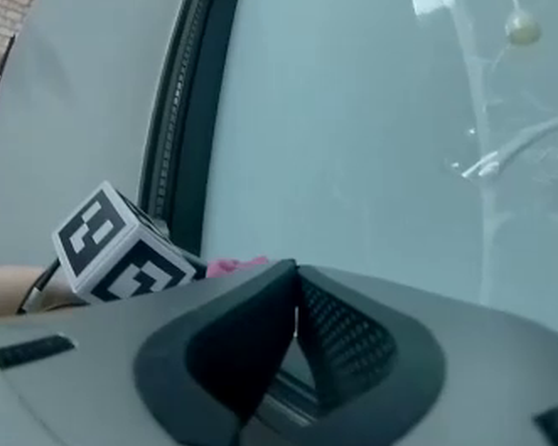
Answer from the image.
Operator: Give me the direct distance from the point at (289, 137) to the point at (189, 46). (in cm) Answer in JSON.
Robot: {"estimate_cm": 27.4}
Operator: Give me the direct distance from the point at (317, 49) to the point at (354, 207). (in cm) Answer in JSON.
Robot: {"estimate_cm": 19.7}
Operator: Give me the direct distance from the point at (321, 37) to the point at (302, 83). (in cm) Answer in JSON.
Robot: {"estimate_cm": 6.4}
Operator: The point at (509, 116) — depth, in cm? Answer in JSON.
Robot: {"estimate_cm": 13.4}
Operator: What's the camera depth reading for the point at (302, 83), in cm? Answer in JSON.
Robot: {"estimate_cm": 27.6}
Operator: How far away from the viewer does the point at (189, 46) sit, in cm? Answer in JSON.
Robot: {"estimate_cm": 36.2}
